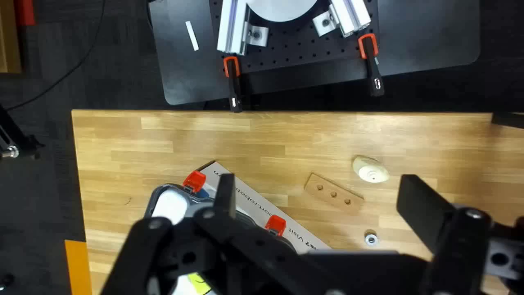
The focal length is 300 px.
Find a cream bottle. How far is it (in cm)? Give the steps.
Pixel: (370, 169)
Edges: (351, 164), (389, 176)
Apparent span = √((389 − 351)² + (176 − 164)²) = 40 px
Physical span ≈ 7.0 cm
Depth = focal length × physical span ÷ apparent span = 300 × 7.0 ÷ 40 = 52.5 cm
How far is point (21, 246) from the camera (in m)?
1.97
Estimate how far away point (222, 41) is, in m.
0.56
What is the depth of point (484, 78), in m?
1.16
